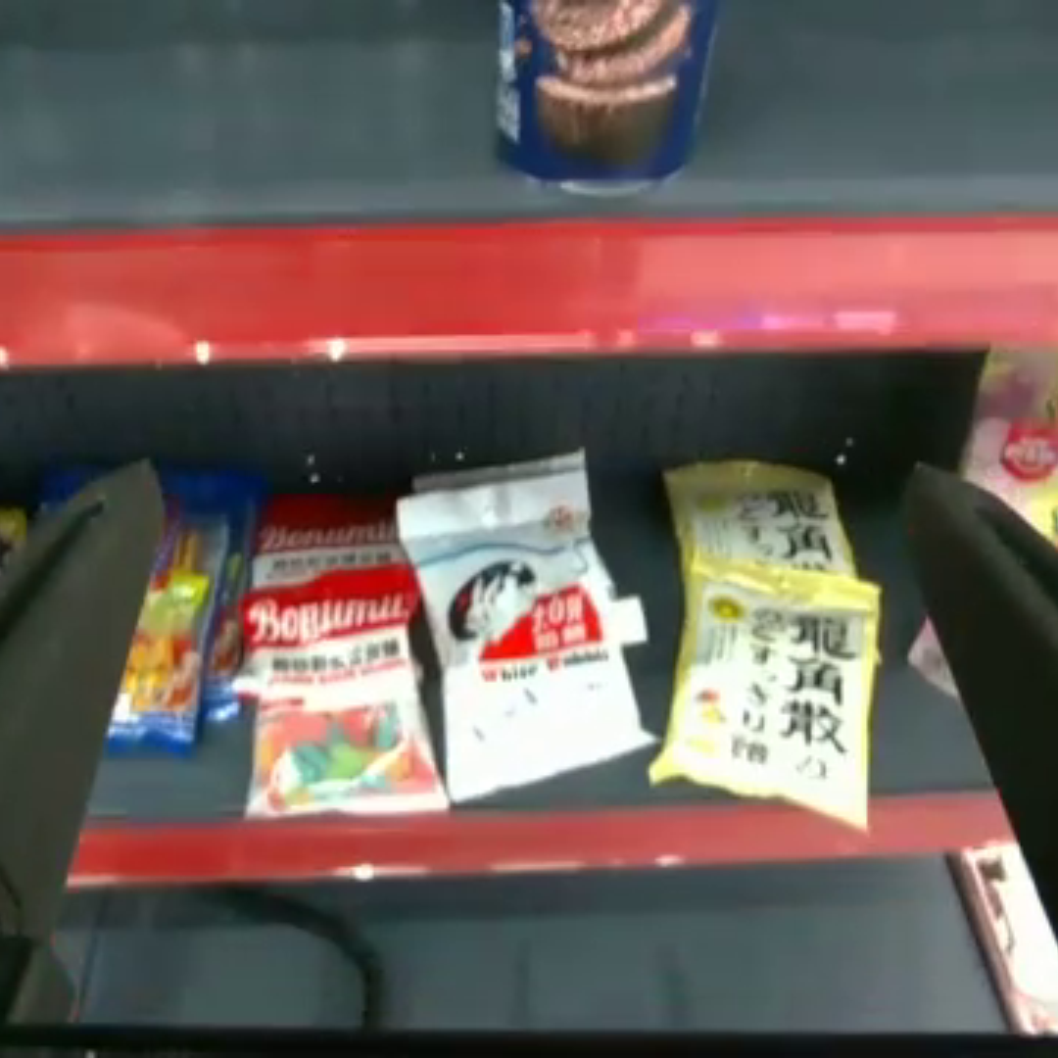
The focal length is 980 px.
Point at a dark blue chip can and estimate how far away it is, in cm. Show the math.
Position in the image: (603, 74)
Opposite edges: (501, 94), (700, 94)
Apparent size = 700 − 501 = 199 px
Actual size ≈ 6.0 cm
Depth = focal length × actual size / apparent size = 980 × 6.0 / 199 = 29.5 cm
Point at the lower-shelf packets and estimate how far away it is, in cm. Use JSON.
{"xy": [515, 633], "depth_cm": 64.4}
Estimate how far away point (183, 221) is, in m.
0.300
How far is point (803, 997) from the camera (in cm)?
90.3
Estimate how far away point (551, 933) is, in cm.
93.5
